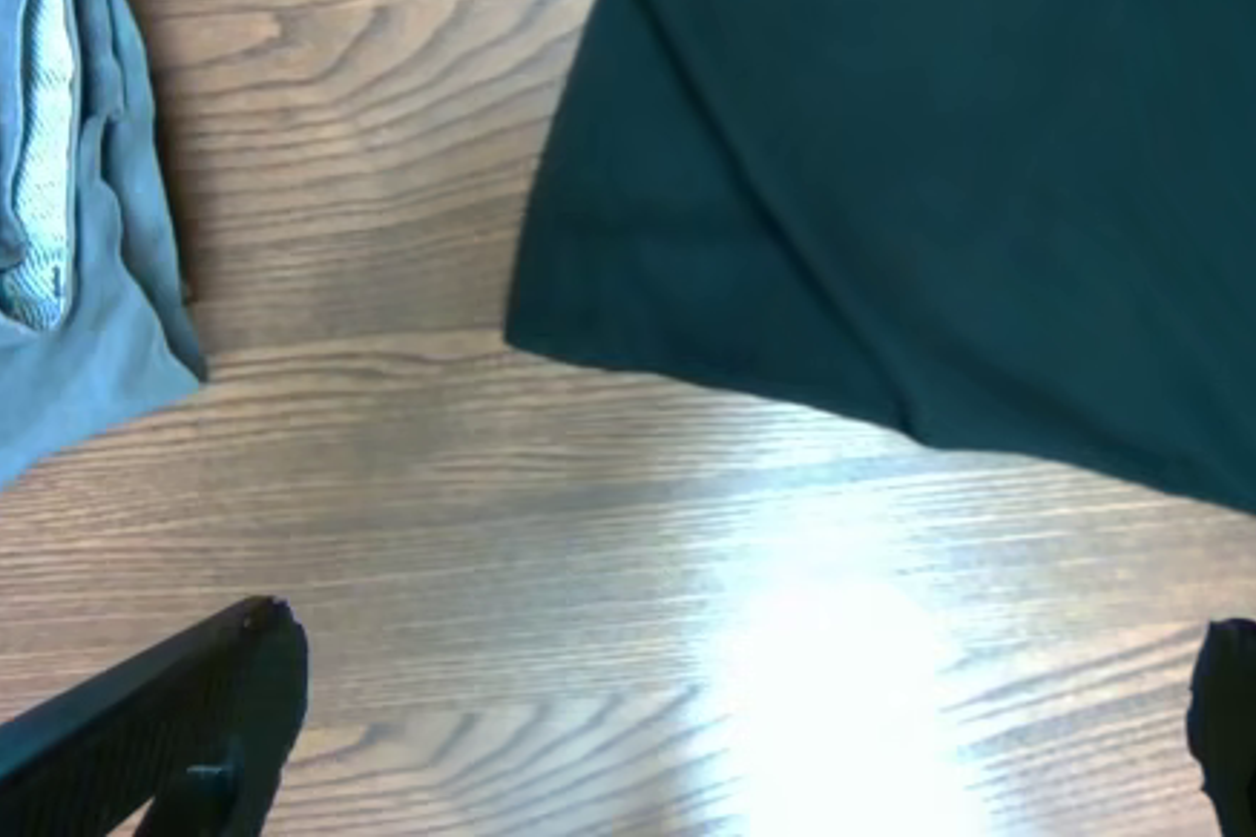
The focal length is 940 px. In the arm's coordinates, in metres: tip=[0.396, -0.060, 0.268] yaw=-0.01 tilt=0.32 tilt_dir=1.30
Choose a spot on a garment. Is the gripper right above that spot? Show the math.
Garment: at (1110, 127)
Going straight down, the gripper lands at: (692, 309)
Error right in the picture: about 0.163 m
Error up in the picture: about 0.072 m
Picture right, in the arm's axes = (cos(yaw), sin(yaw)) = (cos(-0.01), sin(-0.01)) = (1.000, -0.010)
Picture up, in the arm's axes = (-sin(yaw), cos(yaw)) = (0.010, 1.000)
Move = error right * picture right + error up * picture up = 0.163 * (1.000, -0.010) + 0.072 * (0.010, 1.000) = (0.164, 0.070) m
Goal = tip + move = (0.396, -0.060) + (0.164, 0.070) = (0.560, 0.010) m
Length of the move = sqrt(0.164^2 + 0.070^2) = 0.178 m
Lined up (within 0.02 m)? 0.178 >= 0.02, so no
